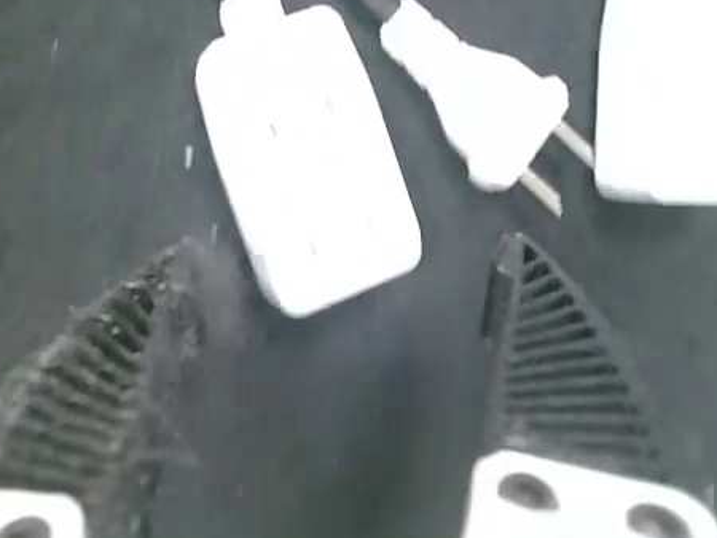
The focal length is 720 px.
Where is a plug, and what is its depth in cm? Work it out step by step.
Position in the image: (480, 115)
Endpoints: (456, 152), (507, 56)
Size in the image = √((507 − 456)² + (152 − 56)²) = 109 px
Actual size ≈ 2.3 cm
Depth = focal length × actual size ÷ size in the image = 720 × 2.3 ÷ 109 = 15.2 cm
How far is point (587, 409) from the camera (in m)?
0.093
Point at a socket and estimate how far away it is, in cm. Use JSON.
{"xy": [305, 155], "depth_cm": 13.7}
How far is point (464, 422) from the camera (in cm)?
16.6
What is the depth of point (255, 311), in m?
0.154
